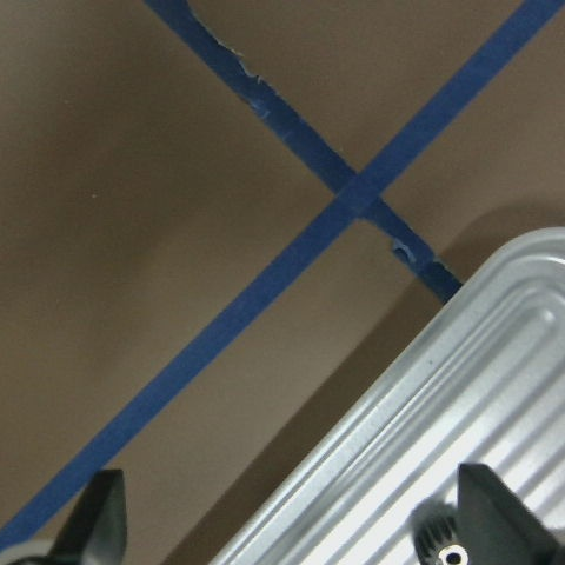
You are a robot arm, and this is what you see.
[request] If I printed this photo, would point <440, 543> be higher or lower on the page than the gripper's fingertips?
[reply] Lower
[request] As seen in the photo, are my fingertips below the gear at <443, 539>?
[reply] No
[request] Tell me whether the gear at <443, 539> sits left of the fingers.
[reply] No
